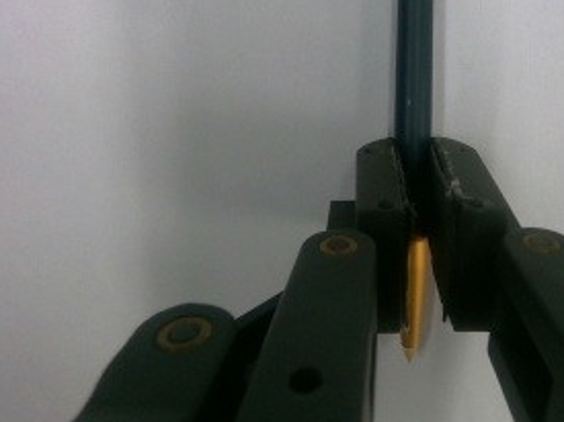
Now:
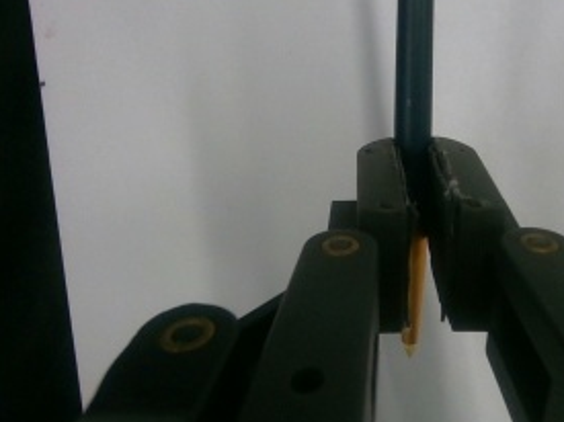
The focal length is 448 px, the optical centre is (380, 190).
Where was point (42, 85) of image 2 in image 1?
out of view
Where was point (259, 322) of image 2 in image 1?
on the gripper
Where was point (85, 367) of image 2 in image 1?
out of view
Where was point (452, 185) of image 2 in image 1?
on the gripper
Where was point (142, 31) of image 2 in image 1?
out of view
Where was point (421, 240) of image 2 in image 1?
on the gripper
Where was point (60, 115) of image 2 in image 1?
out of view
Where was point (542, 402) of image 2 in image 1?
on the gripper
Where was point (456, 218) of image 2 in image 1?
on the gripper
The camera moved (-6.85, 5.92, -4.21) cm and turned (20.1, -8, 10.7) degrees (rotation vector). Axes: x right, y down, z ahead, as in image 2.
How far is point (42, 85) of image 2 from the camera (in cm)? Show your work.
In image 1: out of view, so can't triangulate
Estimated depth ≈ 17.1 cm
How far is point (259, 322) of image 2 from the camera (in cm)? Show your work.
In image 1: it moves with the camera, so can't triangulate
Estimated depth ≈ 6.6 cm
